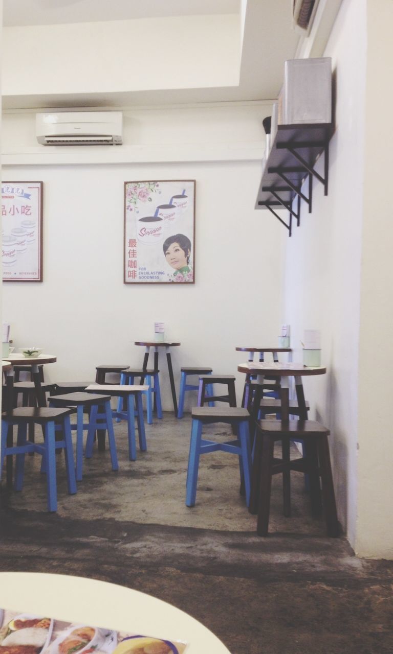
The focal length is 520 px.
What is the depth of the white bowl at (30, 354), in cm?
352.9
